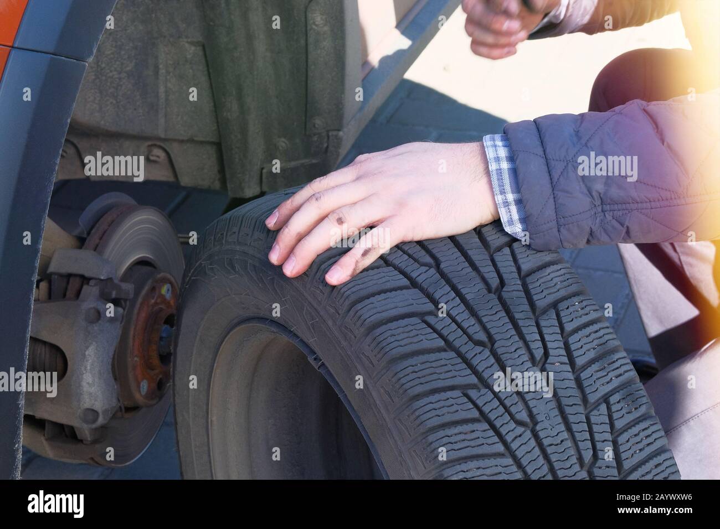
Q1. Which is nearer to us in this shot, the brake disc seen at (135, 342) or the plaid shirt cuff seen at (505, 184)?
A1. The plaid shirt cuff, I think.

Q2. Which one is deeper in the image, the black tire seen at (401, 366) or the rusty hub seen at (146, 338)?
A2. The rusty hub is deeper.

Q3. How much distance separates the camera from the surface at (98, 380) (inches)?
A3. Roughly 44.3 inches.

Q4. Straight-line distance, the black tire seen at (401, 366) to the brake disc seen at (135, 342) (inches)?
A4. About 17.3 inches.

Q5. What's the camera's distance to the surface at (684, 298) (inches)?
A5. It's 48.1 inches away.

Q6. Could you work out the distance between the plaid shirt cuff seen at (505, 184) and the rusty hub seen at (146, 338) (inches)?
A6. 19.5 inches

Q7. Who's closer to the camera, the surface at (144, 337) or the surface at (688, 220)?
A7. Looks like the surface at (688, 220).

